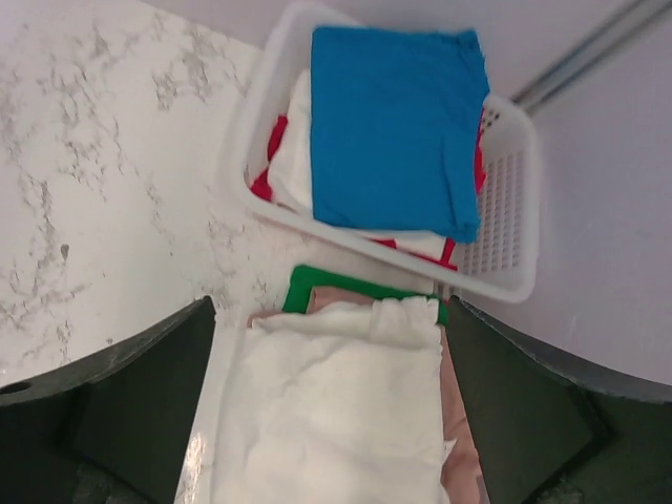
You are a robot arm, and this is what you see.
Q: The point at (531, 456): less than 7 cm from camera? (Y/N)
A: N.
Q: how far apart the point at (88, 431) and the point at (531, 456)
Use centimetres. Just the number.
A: 8.8
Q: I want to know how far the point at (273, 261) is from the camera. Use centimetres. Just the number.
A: 45.7
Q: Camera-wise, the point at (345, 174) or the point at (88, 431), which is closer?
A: point at (88, 431)
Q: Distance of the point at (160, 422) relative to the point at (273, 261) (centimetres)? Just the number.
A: 35.6
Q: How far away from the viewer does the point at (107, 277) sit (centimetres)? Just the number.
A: 39.2
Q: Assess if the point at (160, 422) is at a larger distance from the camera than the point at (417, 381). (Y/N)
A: N.
